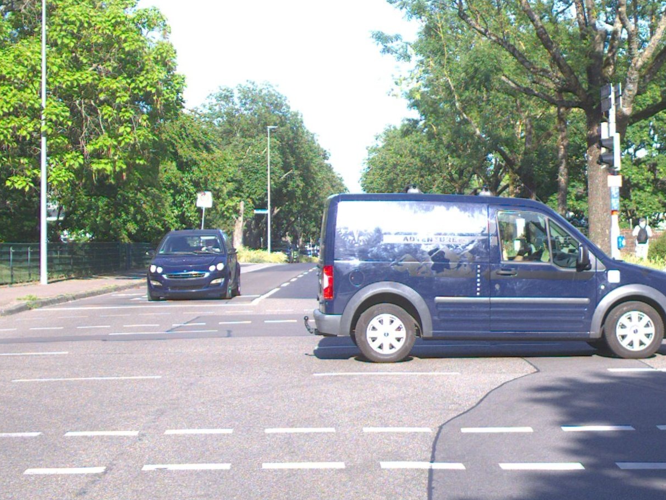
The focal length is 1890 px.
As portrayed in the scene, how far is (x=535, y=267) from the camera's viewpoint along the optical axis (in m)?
20.0

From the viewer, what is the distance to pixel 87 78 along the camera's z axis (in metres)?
52.9

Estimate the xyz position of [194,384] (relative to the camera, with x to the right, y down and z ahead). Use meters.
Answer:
(-1.29, 1.25, 17.69)

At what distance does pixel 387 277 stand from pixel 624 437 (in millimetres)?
7176

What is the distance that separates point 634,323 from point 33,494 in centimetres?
1067

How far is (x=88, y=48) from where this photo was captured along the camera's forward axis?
173ft

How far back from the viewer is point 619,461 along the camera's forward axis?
11.7m

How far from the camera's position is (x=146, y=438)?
1323 centimetres

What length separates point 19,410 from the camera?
15323mm

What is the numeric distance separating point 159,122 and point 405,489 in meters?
43.4

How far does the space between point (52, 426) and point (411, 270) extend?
267 inches

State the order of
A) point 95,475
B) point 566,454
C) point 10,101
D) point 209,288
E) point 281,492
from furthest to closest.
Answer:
point 10,101
point 209,288
point 566,454
point 95,475
point 281,492

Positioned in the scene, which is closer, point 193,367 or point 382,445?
point 382,445

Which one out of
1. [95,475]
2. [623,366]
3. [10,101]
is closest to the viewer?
[95,475]

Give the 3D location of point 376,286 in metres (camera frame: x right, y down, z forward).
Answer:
(0.46, 0.38, 19.84)

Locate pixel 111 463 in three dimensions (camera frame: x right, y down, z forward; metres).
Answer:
(-1.37, 1.31, 11.77)

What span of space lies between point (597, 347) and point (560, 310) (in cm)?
82

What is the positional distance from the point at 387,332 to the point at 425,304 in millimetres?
497

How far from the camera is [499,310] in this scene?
65.7ft

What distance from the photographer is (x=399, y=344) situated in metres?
20.0

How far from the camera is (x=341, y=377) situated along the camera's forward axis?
18.4m

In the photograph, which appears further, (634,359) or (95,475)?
(634,359)

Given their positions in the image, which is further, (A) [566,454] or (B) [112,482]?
(A) [566,454]
